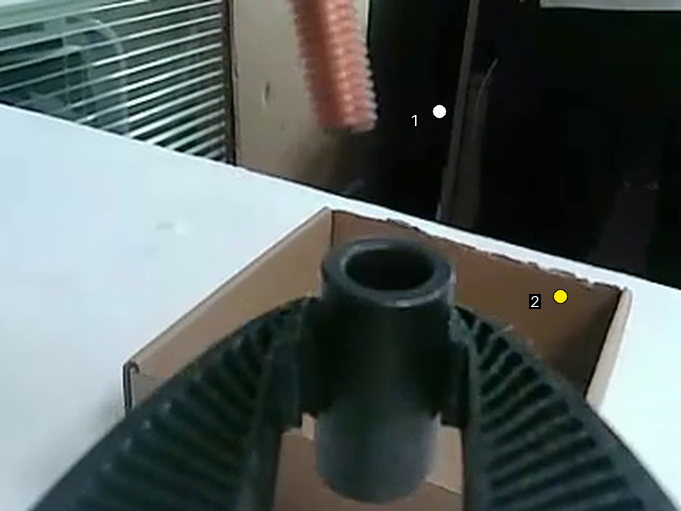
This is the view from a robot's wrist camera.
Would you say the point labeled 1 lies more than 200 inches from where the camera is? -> no
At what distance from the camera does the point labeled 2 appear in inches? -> 14.6 inches
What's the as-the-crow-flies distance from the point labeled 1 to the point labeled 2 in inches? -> 60.6 inches
